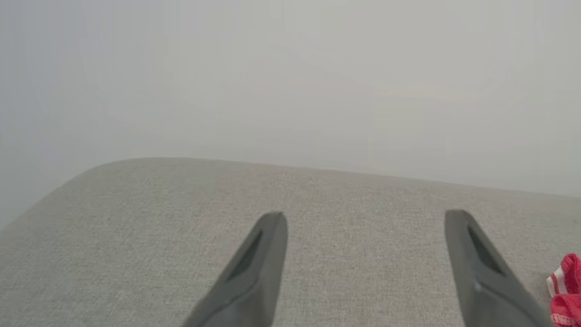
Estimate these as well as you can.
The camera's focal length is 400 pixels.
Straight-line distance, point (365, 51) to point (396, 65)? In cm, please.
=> It's about 5.4 centimetres.
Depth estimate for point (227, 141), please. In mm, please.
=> Approximately 706 millimetres.
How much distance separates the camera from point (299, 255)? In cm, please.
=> It's roughly 31.5 centimetres from the lens.
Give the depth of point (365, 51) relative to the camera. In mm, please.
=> Point (365, 51) sits about 599 millimetres away.
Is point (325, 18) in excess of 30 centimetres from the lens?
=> Yes.
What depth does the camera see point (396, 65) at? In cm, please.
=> Somewhere near 60.2 centimetres.
